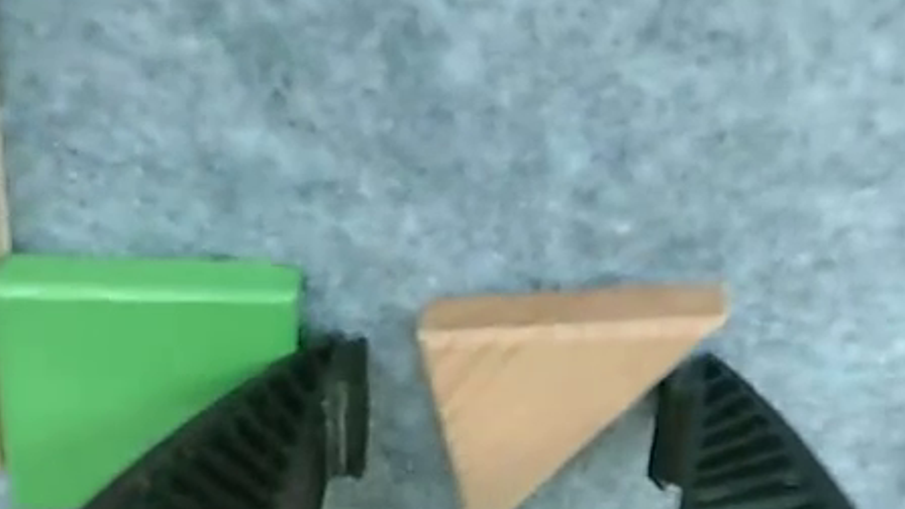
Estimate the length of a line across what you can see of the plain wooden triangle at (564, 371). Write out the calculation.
Real span ≈ 2.2 cm
Edge pixels: (496, 293), (610, 423)
Span in the image = √((610 - 496)² + (423 - 293)²) = 173 px
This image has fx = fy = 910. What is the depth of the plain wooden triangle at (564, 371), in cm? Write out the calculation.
Distance from the camera = focal length × real span / span in the image = 910 × 2.2 / 173 = 11.6 cm
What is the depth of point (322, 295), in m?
0.112
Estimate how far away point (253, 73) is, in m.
0.099
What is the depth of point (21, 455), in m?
0.115
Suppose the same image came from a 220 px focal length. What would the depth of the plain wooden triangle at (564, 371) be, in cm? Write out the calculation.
Distance from the camera = focal length × real span / span in the image = 220 × 2.2 / 173 = 2.8 cm
